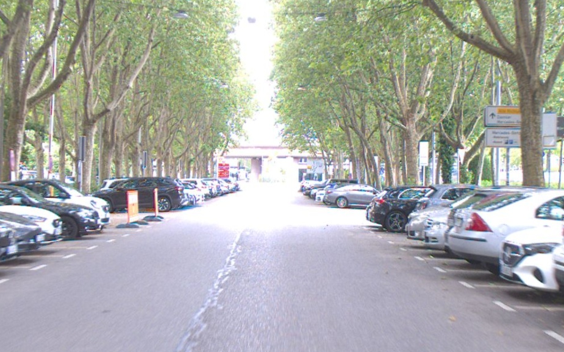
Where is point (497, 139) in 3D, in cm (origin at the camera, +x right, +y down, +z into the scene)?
(788, -126, 3582)

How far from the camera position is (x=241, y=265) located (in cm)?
1765

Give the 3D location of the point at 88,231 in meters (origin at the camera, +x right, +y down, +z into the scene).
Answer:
(-4.99, 1.36, 25.38)

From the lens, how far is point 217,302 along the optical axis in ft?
39.5

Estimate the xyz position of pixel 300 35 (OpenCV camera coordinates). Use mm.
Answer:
(1223, -8821, 64542)

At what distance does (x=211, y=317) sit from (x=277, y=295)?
7.49 feet

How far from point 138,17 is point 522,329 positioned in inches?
1657

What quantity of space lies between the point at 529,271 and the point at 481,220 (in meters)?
2.46

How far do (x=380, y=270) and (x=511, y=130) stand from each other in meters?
20.0

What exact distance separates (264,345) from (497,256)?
745cm

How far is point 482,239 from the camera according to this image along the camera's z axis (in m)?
15.4

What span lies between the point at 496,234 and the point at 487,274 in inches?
59.4

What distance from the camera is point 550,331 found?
10041 millimetres

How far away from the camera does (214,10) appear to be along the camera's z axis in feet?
171

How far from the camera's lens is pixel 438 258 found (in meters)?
20.1

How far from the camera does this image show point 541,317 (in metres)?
11.2

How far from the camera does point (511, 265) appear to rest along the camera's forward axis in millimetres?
13628

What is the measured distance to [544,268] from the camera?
42.2 ft
